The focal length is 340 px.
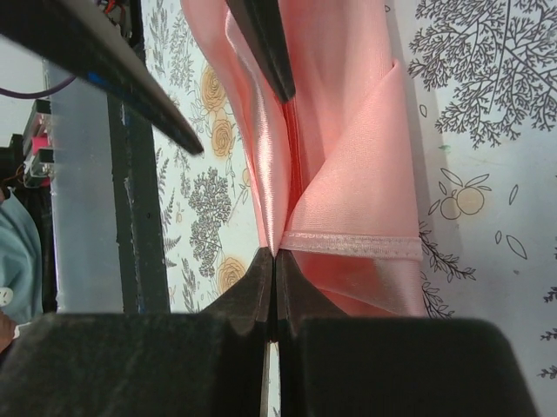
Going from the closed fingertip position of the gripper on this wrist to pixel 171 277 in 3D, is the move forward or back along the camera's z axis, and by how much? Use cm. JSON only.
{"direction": "forward", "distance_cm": 16.7}

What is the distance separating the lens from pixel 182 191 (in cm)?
29.3

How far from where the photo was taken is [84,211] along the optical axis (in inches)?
21.24

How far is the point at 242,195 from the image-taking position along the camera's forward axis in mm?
231

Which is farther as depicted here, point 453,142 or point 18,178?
point 18,178

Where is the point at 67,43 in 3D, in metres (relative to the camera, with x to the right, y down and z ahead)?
(-0.052, -0.042, 0.084)

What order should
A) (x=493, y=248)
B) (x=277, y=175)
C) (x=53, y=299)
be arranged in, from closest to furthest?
(x=493, y=248) < (x=277, y=175) < (x=53, y=299)

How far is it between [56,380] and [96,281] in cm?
54.0

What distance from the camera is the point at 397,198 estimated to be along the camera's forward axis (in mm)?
126

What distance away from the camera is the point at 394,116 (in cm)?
13.1

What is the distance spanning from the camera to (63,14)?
0.260 ft

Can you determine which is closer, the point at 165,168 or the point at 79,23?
the point at 79,23

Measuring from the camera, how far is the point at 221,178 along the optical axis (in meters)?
0.248

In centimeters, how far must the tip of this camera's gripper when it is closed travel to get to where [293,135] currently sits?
5.8

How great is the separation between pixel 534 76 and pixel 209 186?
0.205m

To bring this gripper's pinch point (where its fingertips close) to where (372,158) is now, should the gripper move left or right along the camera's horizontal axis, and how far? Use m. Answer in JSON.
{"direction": "right", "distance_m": 0.037}

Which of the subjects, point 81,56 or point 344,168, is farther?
point 344,168

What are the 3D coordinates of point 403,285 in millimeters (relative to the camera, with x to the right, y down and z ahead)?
(48, 28, 130)

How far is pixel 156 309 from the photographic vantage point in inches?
13.54

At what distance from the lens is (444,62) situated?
0.435 feet

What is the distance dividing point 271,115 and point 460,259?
98 millimetres

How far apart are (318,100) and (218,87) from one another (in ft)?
0.360

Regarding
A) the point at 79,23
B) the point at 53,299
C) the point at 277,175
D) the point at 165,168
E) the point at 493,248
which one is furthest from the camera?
the point at 53,299

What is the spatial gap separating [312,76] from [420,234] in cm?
9.1

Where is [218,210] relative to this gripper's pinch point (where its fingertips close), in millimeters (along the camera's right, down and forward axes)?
(-44, -20, 104)

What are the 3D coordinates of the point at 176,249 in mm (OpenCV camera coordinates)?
(-92, 34, 306)

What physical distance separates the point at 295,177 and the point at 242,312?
3.59 inches
